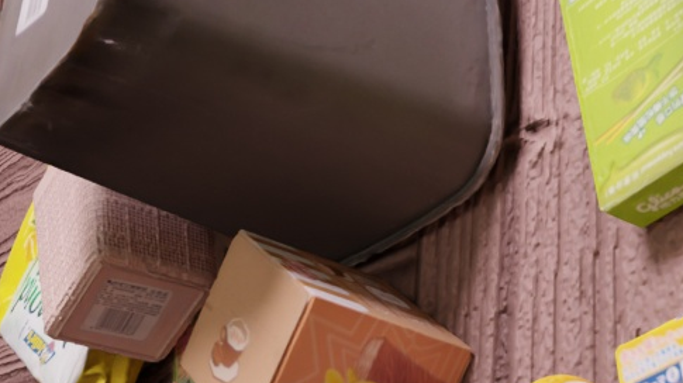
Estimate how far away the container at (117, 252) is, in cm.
76.3
